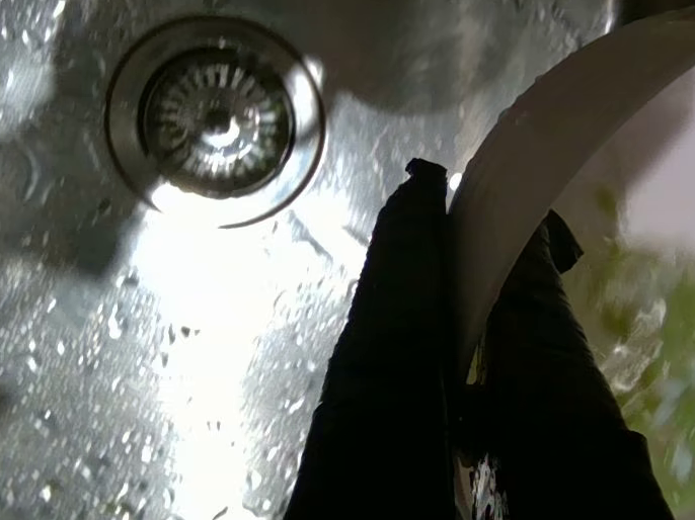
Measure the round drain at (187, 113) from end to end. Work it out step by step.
Real size: about 12.1 cm
Edges: (110, 97), (322, 143)
Size in the image = sqrt((322 - 110)^2 + (143 - 97)^2) = 217 px
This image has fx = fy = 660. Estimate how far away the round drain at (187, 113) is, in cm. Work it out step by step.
Distance = focal length * real size / size in the image = 660 * 12.1 / 217 = 36.8 cm
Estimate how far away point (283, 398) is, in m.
0.439
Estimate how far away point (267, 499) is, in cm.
45.7
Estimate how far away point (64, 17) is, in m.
0.347
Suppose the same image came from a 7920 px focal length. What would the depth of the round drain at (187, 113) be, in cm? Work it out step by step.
Distance = focal length * real size / size in the image = 7920 * 12.1 / 217 = 441.6 cm
